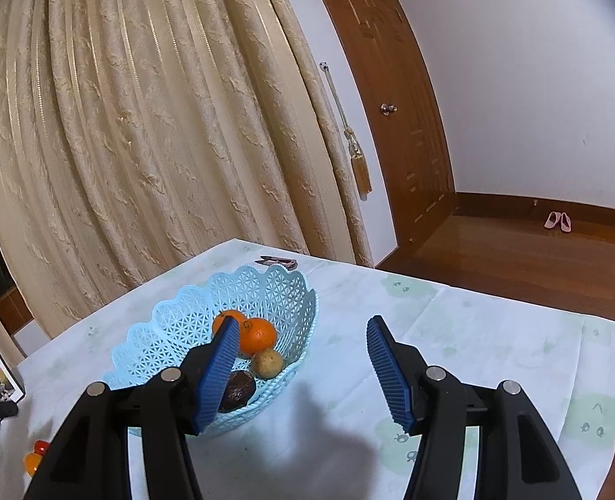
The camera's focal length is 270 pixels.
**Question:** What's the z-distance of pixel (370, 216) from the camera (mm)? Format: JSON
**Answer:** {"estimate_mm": 1384}

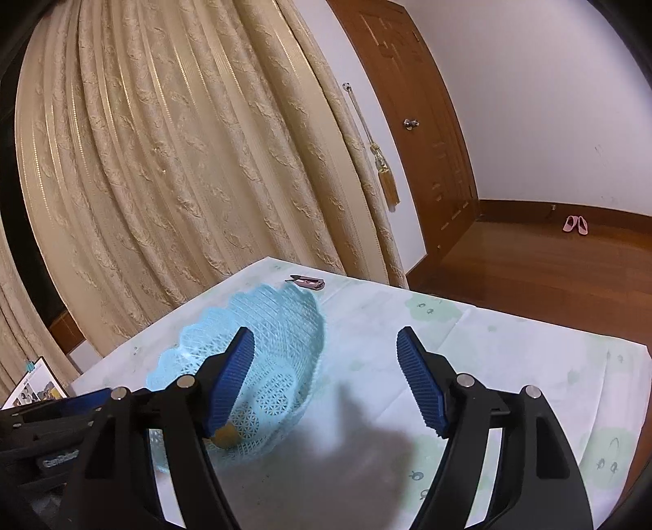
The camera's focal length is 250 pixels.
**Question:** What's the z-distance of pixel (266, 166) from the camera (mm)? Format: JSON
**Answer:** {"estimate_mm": 774}

